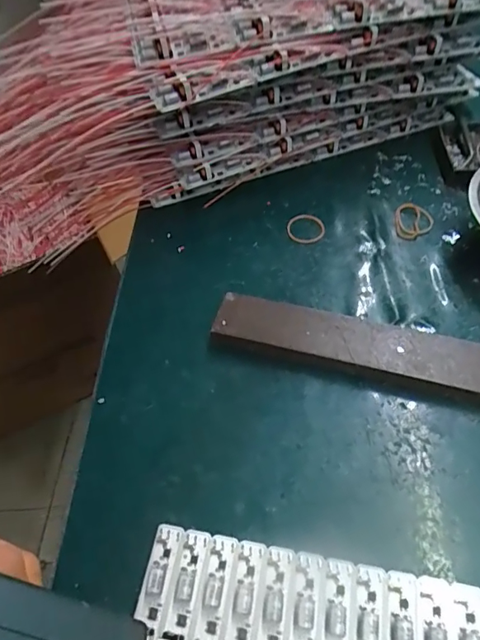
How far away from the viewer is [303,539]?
0.24 metres

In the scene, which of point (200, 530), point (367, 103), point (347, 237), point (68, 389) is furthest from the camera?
point (68, 389)

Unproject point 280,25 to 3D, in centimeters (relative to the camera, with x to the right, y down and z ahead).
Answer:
(2.8, -20.2, 32.3)

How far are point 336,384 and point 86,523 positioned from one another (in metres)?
0.16

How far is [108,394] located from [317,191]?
0.23 meters

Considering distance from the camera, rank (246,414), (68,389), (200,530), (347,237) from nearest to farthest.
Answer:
(200,530) < (246,414) < (347,237) < (68,389)

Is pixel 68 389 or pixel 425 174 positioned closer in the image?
pixel 425 174

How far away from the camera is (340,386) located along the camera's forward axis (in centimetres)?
29.2

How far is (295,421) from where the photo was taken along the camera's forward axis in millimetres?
281

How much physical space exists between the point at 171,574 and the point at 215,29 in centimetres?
34.0

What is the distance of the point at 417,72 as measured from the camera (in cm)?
37.6

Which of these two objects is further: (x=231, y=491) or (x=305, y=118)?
(x=305, y=118)

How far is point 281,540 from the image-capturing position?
0.804ft

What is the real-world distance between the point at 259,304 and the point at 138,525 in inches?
5.98

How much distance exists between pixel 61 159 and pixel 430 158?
57.4 cm

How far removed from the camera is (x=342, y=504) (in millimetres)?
254

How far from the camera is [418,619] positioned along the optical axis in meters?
0.22

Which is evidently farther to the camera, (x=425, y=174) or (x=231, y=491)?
(x=425, y=174)

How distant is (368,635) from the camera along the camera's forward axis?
0.696ft

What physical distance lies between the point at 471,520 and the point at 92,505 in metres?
0.20

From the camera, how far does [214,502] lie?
0.844ft

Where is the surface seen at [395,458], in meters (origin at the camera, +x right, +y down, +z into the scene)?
(0.087, 0.078, 0.264)

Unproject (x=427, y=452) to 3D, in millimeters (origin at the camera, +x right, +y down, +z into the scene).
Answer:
(106, 75, 265)
